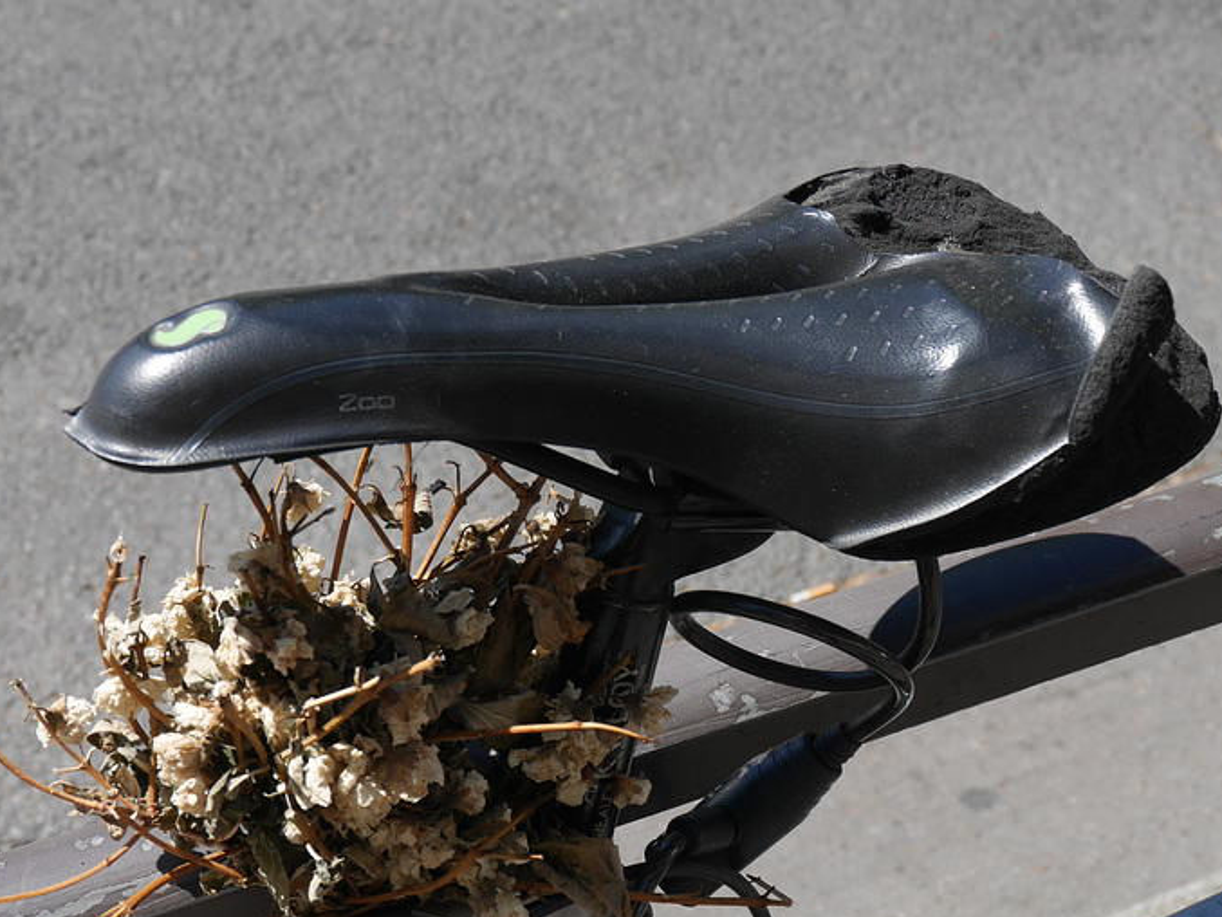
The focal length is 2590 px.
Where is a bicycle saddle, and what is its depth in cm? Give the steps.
Location: (726, 365)
Endpoints: (103, 374), (1204, 365)
Size in pixels = √((1204 − 103)² + (374 − 365)²) = 1101 px
Real size ≈ 26.0 cm
Distance = focal length × real size / size in pixels = 2590 × 26.0 / 1101 = 61.2 cm
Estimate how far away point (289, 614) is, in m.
0.606
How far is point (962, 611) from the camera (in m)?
0.762
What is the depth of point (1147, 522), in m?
0.792
